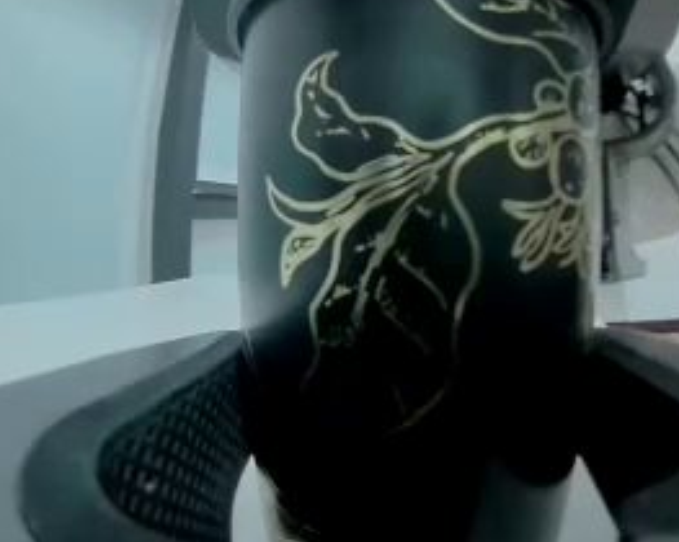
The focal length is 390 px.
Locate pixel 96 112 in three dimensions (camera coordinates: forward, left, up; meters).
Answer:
(0.803, 0.575, 0.325)

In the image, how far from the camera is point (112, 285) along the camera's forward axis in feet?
3.048

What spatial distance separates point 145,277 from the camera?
1.001 m

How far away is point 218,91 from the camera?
3.824 feet

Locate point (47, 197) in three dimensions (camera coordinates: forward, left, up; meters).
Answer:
(0.747, 0.616, 0.113)

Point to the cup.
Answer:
(416, 303)

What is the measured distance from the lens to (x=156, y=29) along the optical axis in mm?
877

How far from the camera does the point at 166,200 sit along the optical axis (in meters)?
0.954

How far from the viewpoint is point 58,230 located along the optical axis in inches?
30.85

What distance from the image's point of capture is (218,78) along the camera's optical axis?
1.146 m

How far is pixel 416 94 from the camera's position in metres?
0.073
